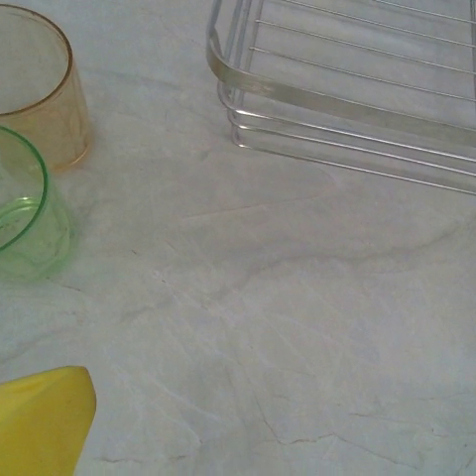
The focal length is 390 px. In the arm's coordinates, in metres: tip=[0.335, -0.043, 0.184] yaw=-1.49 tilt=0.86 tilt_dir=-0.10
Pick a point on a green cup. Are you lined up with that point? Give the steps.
Green cup: pixel (8, 203)
Where the gripper would land if lowered vertically: (232, 392)
Error right in the image: about -0.148 m
Error up in the image: about 0.111 m
Image right, in the arm's axes = (cos(yaw), sin(yaw)) = (cos(-1.49), sin(-1.49)) = (0.081, -0.997)
Image up, in the arm's axes = (-sin(yaw), cos(yaw)) = (0.997, 0.081)
Move = error right * image right + error up * image up = -0.148 * (0.081, -0.997) + 0.111 * (0.997, 0.081) = (0.099, 0.157) m
New position = tip + move = (0.335, -0.043) + (0.099, 0.157) = (0.434, 0.114) m
Distance to move = sqrt(0.099^2 + 0.157^2) = 0.186 m
Lined up (within 0.02 m)? 0.186 >= 0.02, so no
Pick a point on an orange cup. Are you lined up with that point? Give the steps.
Orange cup: pixel (28, 80)
Where the gripper would land if lowered vertically: (232, 392)
Error right in the image: about -0.140 m
Error up in the image: about 0.181 m
Image right, in the arm's axes = (cos(yaw), sin(yaw)) = (cos(-1.49), sin(-1.49)) = (0.081, -0.997)
Image up, in the arm's axes = (-sin(yaw), cos(yaw)) = (0.997, 0.081)
Move = error right * image right + error up * image up = -0.140 * (0.081, -0.997) + 0.181 * (0.997, 0.081) = (0.169, 0.154) m
New position = tip + move = (0.335, -0.043) + (0.169, 0.154) = (0.504, 0.111) m
Distance to move = sqrt(0.169^2 + 0.154^2) = 0.229 m
Lined up (within 0.02 m)? 0.229 >= 0.02, so no
